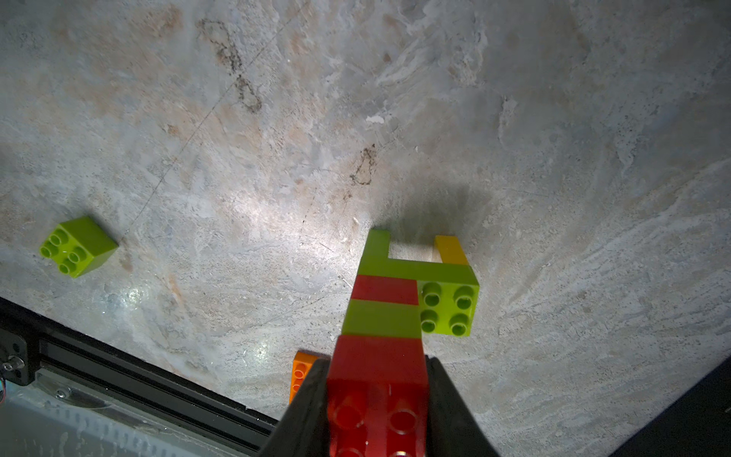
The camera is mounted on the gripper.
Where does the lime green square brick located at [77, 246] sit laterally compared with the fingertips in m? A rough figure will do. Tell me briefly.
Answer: 0.22m left, more or less.
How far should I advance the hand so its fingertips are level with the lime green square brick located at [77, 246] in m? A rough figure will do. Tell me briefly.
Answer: Estimated 0.10m.
